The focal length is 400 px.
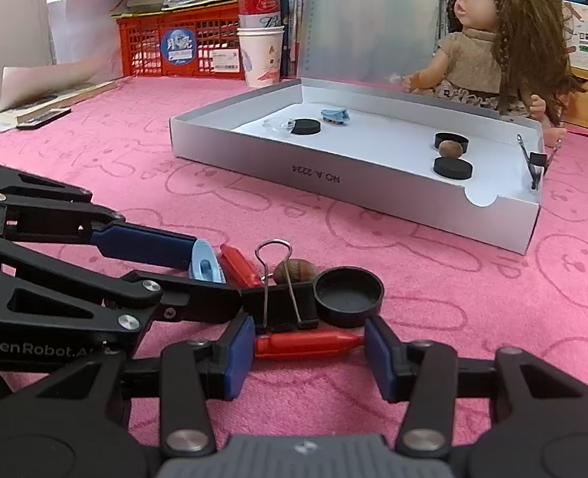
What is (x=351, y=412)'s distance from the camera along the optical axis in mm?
143

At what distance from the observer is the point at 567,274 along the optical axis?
0.669ft

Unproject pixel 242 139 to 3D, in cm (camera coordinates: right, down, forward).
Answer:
(-4.0, -7.5, 30.0)

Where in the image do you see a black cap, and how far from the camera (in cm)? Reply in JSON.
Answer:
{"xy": [349, 295], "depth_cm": 17.4}

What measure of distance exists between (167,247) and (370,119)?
0.322 meters

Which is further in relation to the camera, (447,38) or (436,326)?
(447,38)

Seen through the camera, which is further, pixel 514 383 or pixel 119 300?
pixel 119 300

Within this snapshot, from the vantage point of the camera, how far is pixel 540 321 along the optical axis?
17.5cm

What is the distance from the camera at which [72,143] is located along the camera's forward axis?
0.417m

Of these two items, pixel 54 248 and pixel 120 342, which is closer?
pixel 120 342

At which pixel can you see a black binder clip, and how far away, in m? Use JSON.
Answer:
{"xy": [282, 302], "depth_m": 0.162}

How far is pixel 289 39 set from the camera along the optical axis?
0.628 m

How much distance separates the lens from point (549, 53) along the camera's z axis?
35.8 centimetres

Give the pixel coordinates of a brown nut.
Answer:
(294, 269)

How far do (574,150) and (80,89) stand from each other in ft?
2.657

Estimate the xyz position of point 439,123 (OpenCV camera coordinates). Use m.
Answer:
(0.163, -0.129, 0.421)

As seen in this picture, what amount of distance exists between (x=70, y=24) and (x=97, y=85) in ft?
0.598

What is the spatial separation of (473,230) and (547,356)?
98mm

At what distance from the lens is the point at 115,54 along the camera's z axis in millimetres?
795

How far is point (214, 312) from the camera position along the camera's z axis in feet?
0.551
